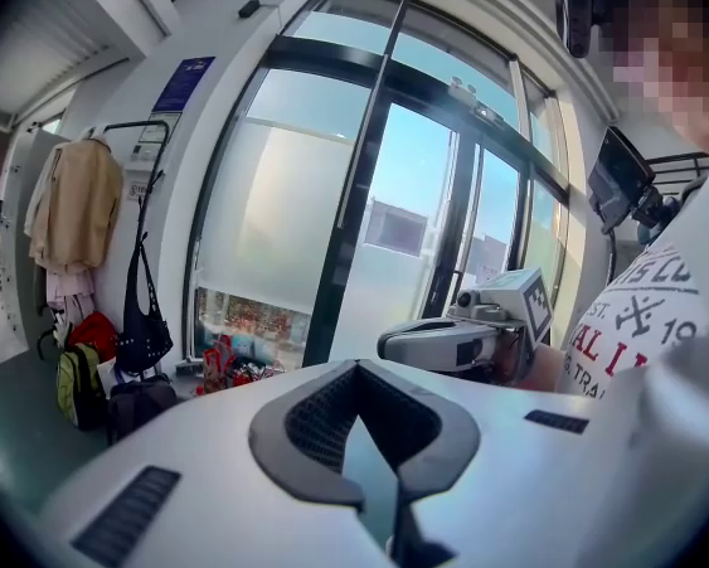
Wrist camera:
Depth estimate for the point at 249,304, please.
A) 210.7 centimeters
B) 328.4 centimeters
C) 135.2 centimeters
C
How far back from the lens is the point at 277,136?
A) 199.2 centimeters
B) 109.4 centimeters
B
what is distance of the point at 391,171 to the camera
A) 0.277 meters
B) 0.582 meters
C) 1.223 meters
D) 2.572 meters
C
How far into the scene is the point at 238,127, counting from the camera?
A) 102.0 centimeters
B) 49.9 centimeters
A
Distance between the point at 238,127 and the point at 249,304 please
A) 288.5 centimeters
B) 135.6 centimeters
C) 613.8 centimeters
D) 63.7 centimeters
B
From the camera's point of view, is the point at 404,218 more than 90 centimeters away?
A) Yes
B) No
A
